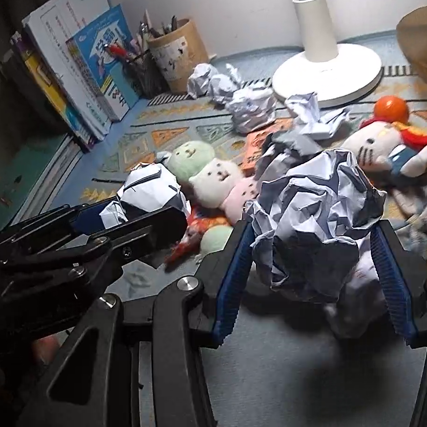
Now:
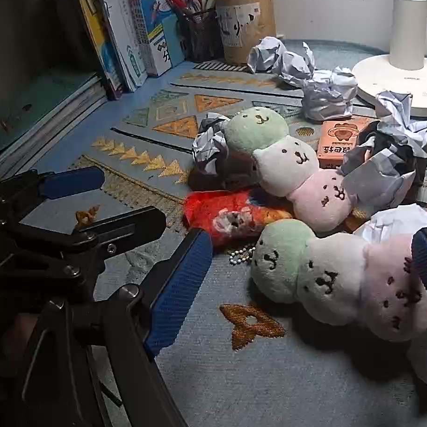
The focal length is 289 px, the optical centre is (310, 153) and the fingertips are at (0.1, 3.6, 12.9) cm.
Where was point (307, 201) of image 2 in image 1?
[233, 207]
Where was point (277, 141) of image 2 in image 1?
[204, 167]
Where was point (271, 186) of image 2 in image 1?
[206, 202]
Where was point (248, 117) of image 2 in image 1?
[179, 154]
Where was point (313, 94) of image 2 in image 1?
[235, 113]
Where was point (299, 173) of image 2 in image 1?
[223, 188]
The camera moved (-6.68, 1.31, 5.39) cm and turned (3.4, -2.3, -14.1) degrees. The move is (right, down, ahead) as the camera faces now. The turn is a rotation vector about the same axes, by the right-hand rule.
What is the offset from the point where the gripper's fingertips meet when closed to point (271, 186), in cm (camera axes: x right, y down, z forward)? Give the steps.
In image 1: (206, 202)
Lens distortion: too large to triangulate
Estimated depth ~ 19.1 cm
Right of the camera = (x - centre x) * depth / focal length = (271 - 310) * 19.1 / 289 = -2.6 cm
Down from the camera = (y - centre y) * depth / focal length = (186 - 153) * 19.1 / 289 = 2.2 cm
Offset = (right, down, depth) - fingertips = (-2.6, 2.2, 19.1) - (0.1, 3.6, 12.9) = (-2.7, -1.4, 6.2) cm
Between the fingers? no
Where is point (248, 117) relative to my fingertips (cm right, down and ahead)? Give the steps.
In image 1: (179, 154)
Lens distortion: too large to triangulate
Estimated depth ~ 20.9 cm
Right of the camera ~ -4.6 cm
Down from the camera ~ -2.7 cm
Offset = (right, down, depth) - fingertips = (-4.6, -2.7, 20.9) - (0.1, 3.6, 12.9) = (-4.7, -6.3, 8.0) cm
Between the fingers? no
